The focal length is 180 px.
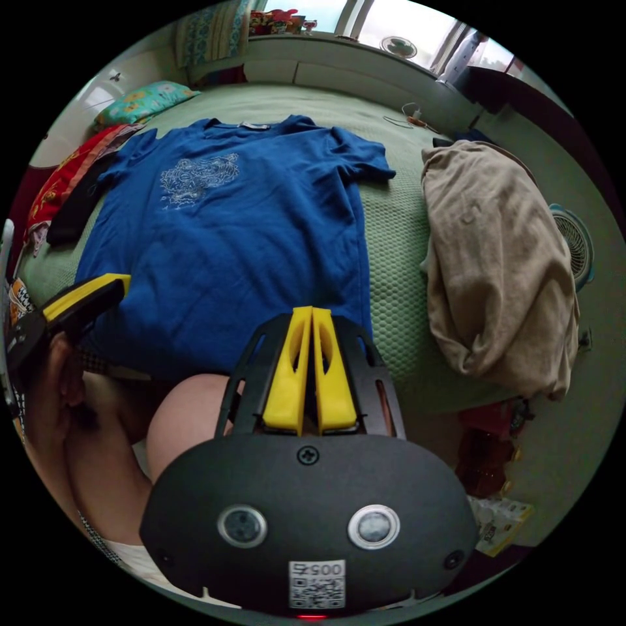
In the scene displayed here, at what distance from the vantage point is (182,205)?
0.221 m

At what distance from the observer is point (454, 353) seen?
145 mm

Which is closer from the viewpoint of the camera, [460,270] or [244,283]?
[460,270]

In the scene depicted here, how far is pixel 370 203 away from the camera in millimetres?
262

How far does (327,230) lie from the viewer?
0.764 ft

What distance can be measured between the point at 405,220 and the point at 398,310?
165 millimetres

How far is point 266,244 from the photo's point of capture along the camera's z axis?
0.218m

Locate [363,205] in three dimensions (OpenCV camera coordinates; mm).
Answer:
(79, -183, 259)

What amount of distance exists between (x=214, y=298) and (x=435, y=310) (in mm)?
255

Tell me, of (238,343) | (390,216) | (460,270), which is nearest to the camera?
(460,270)

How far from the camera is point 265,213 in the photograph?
23.1cm

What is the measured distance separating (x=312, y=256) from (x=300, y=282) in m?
0.038

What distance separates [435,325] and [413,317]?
4.4cm

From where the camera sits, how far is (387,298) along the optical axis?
0.221 m

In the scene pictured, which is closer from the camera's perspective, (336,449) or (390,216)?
(336,449)

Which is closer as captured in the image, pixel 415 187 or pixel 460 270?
pixel 460 270

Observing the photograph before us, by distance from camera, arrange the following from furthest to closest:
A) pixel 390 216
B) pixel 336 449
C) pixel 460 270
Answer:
pixel 390 216, pixel 460 270, pixel 336 449

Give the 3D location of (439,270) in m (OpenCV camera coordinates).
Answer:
(0.140, -0.053, 0.174)

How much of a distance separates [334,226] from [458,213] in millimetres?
163

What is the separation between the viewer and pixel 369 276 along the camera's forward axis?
0.222 m

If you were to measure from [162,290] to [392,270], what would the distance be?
1.016 feet

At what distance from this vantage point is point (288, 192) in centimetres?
24.3

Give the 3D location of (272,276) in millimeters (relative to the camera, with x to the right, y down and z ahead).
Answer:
(-51, -50, 211)
